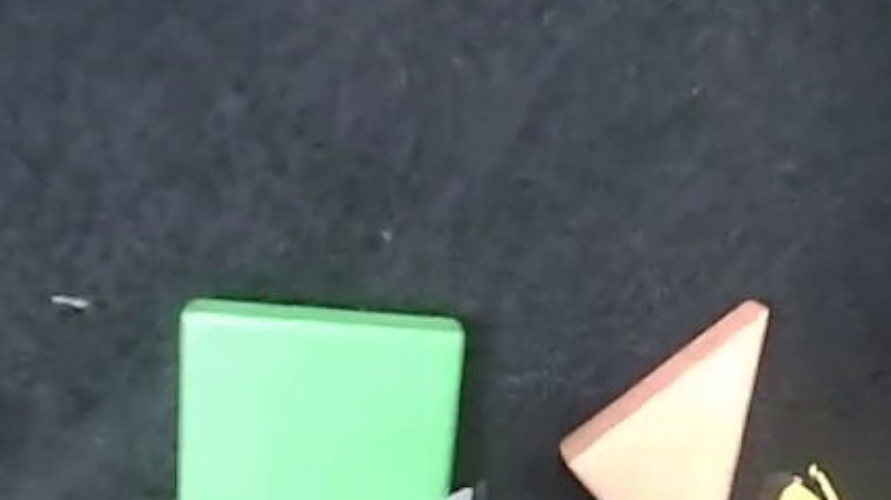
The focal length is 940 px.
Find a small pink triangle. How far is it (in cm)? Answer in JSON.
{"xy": [682, 447], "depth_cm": 13.9}
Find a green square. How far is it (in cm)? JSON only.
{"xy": [320, 434], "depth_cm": 12.9}
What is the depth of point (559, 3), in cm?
11.8
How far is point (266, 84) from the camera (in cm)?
11.6
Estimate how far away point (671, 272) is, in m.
0.13
